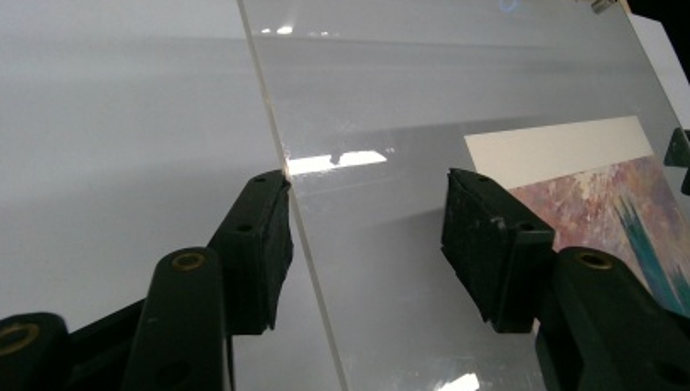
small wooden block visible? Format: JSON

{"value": false}

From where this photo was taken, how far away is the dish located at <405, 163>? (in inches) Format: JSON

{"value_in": null}

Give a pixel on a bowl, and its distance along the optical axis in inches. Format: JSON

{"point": null, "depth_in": null}

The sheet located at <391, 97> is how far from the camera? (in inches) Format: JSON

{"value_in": 7.7}

